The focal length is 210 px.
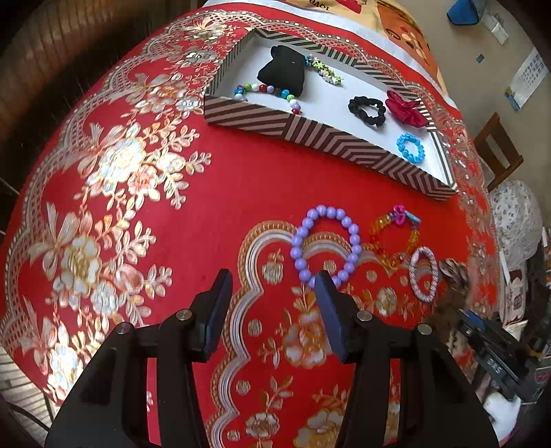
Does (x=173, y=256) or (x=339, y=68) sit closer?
(x=173, y=256)

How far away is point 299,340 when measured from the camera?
146mm

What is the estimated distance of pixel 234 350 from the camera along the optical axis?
13.4 centimetres

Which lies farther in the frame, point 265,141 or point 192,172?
point 265,141

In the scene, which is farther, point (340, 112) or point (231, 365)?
point (340, 112)

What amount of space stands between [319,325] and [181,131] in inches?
8.51

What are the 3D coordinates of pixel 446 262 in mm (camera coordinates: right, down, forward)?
(221, 46, 201)

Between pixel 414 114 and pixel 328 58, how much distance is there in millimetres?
177

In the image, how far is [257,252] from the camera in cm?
16.2

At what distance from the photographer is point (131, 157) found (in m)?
0.161

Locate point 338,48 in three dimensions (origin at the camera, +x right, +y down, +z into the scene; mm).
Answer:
(129, -348, 293)

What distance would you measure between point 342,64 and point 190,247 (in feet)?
1.222

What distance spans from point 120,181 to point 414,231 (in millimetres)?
305

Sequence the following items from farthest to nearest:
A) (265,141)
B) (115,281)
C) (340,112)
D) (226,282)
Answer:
(340,112) → (265,141) → (115,281) → (226,282)

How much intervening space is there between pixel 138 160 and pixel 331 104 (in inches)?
9.45

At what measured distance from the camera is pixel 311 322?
0.153 meters

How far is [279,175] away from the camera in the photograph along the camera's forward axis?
0.615 feet

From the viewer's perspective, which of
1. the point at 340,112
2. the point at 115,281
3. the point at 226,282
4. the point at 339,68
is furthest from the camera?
the point at 339,68

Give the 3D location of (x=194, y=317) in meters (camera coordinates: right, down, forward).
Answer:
(-0.031, 0.036, 0.075)

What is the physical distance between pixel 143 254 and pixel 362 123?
0.291 m

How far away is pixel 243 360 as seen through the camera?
0.133 m

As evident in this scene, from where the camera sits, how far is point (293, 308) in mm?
154

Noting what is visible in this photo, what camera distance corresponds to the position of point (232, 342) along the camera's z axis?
136 mm
